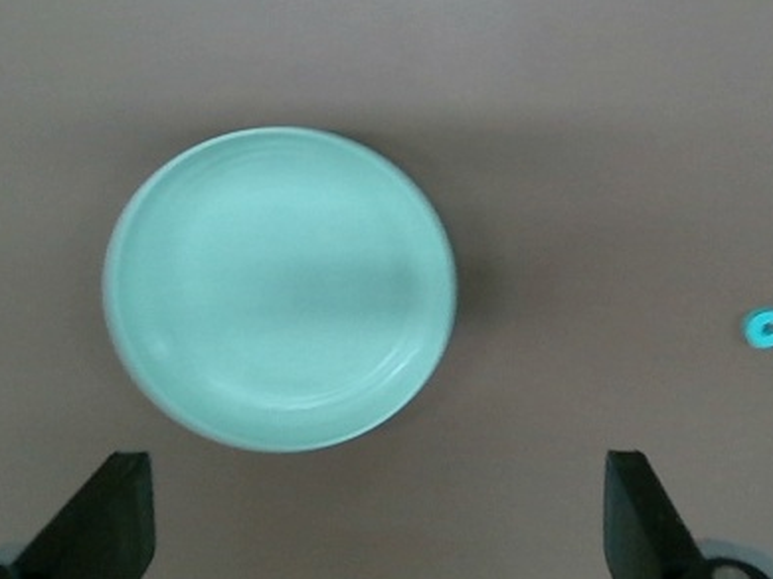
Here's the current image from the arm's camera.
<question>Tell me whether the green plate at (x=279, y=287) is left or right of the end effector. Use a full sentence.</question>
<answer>To reach the green plate at (x=279, y=287), the hand has to go left.</answer>
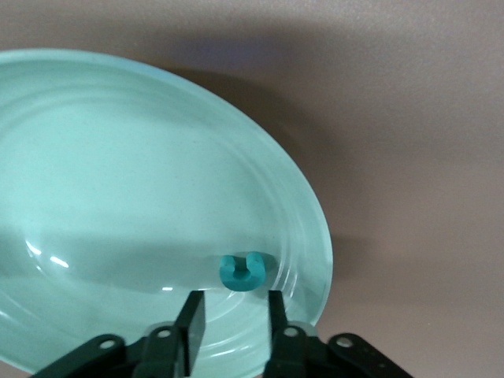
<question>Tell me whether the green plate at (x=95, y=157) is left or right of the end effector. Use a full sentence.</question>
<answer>To reach the green plate at (x=95, y=157), the hand has to go left.</answer>
